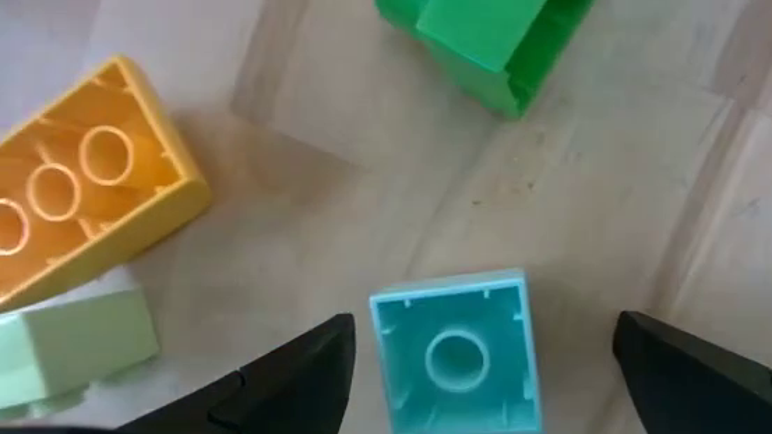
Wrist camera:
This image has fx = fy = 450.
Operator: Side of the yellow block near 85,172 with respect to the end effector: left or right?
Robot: left
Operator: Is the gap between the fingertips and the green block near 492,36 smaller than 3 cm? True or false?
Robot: false
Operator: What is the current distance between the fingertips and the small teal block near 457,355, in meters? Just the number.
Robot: 0.017
